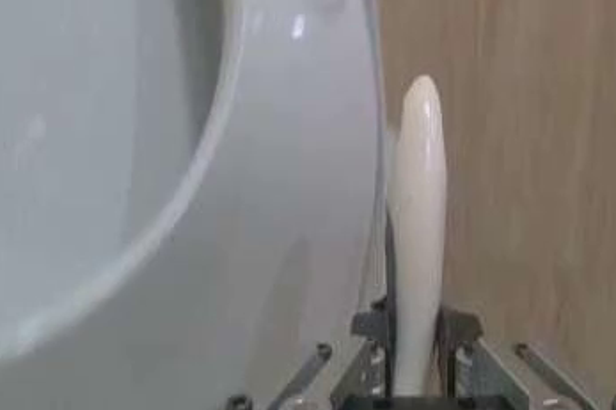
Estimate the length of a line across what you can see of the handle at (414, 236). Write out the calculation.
Physical size: about 1.9 cm
Edge pixels: (393, 236), (444, 236)
Apparent size = 444 - 393 = 51 px
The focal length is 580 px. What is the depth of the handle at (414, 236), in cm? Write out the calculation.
Depth = focal length * physical size / apparent size = 580 * 1.9 / 51 = 21.6 cm
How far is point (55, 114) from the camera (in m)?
0.243
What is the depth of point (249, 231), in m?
0.244
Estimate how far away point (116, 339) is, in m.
0.204
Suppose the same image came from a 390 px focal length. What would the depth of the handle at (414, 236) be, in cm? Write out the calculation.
Depth = focal length * physical size / apparent size = 390 * 1.9 / 51 = 14.5 cm
